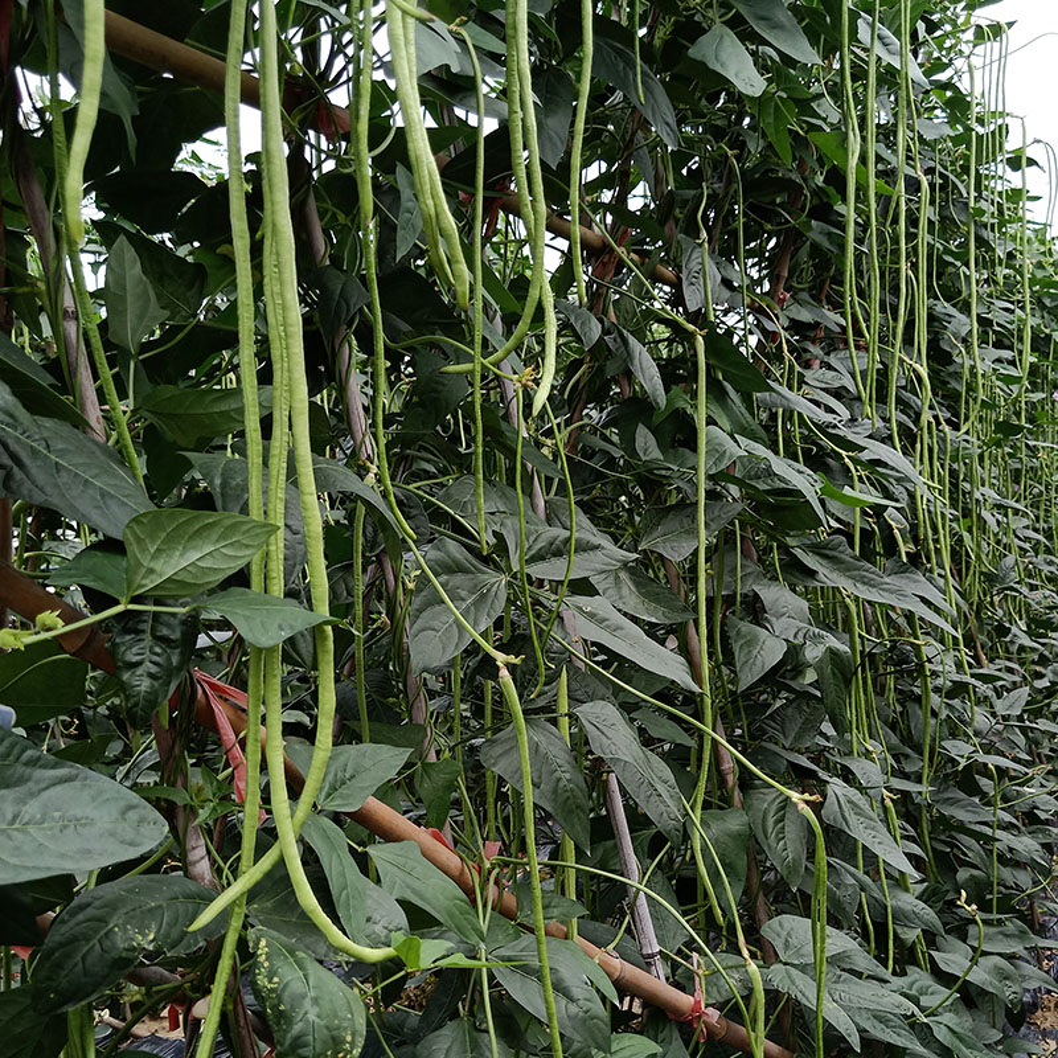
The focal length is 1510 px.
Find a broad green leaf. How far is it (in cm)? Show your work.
Location: (118, 935)
Edges: (33, 981), (208, 889)
Size in the image = √((208 - 33)² + (981 - 889)²) = 198 px
True size ≈ 11.1 cm
Depth = focal length · true size / size in the image = 1510 · 11.1 / 198 = 84.7 cm
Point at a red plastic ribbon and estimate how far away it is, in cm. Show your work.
Location: (228, 730)
Edges: (208, 673), (258, 825)
Size in the image = √((258 - 208)² + (825 - 673)²) = 160 px
True size ≈ 9.9 cm
Depth = focal length · true size / size in the image = 1510 · 9.9 / 160 = 93.4 cm
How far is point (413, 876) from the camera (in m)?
0.999
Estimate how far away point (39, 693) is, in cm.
94.3
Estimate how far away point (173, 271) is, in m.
1.084
